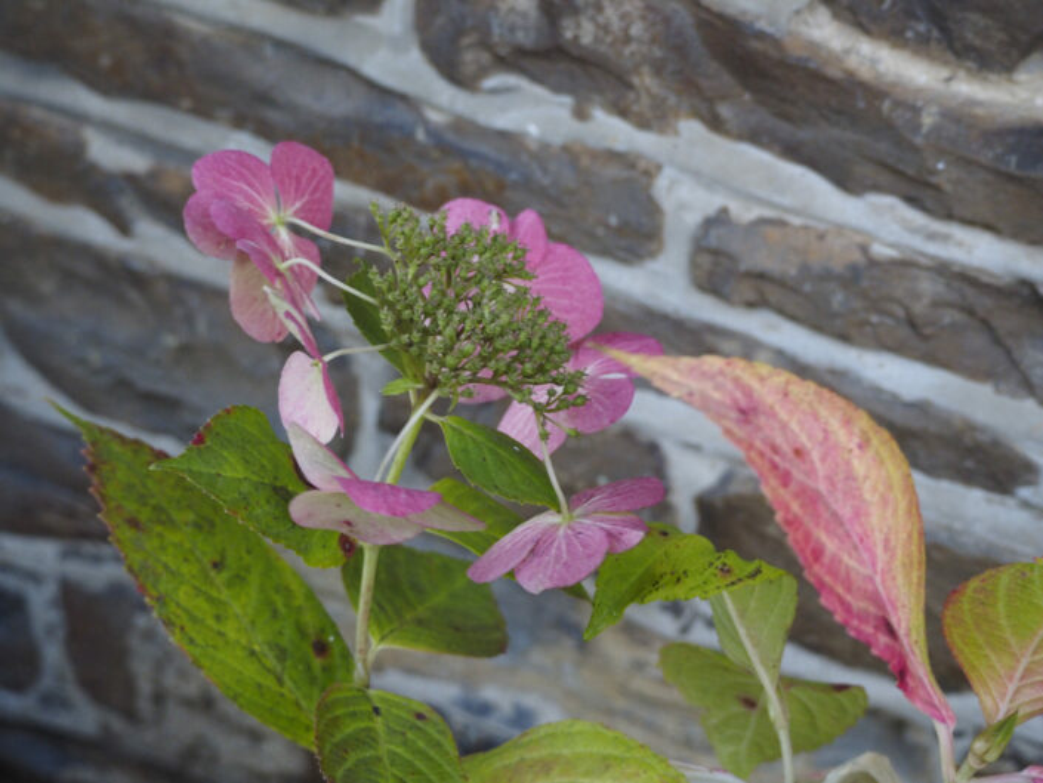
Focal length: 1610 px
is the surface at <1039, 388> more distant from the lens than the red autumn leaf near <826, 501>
Yep.
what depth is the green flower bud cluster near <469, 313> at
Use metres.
About 0.361 metres.
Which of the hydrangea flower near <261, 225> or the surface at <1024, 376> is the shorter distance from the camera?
The hydrangea flower near <261, 225>.
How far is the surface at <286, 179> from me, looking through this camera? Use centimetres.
About 38.5 centimetres.
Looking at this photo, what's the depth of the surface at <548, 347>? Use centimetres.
About 36.2 centimetres.
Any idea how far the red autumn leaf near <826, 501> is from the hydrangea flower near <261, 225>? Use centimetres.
About 15.3 centimetres.
